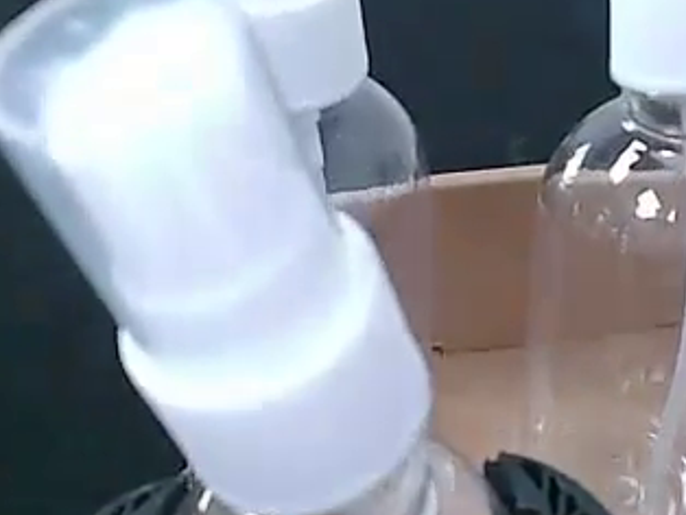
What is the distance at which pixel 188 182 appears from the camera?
0.076 metres

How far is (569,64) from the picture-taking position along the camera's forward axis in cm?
31.3

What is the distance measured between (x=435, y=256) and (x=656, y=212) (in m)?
0.084

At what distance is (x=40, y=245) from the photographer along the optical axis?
280 millimetres

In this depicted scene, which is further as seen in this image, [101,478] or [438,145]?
[438,145]

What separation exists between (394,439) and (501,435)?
13.2 centimetres

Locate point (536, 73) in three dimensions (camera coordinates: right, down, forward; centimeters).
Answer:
(6.0, -5.8, 31.1)

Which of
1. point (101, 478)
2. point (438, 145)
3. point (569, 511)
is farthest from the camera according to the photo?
point (438, 145)

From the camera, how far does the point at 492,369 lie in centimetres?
23.3

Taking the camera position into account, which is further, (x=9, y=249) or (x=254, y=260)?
(x=9, y=249)

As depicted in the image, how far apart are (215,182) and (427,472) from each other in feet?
0.135

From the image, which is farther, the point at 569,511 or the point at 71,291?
the point at 71,291

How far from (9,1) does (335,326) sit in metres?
0.331

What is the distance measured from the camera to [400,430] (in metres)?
0.094

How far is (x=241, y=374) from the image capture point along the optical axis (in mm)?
84

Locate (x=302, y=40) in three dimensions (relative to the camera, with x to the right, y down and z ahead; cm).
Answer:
(-0.6, -3.3, 15.2)

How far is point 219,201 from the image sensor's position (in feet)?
0.255

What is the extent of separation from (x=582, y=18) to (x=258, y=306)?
275 millimetres

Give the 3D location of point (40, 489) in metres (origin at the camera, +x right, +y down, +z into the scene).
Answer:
(-0.067, 0.052, 0.222)

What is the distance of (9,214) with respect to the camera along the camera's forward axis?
0.291m

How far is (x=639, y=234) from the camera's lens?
0.454 ft

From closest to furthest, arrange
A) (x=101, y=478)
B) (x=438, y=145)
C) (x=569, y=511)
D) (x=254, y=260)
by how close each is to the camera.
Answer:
(x=254, y=260)
(x=569, y=511)
(x=101, y=478)
(x=438, y=145)

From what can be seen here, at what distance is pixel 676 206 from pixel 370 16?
226 millimetres
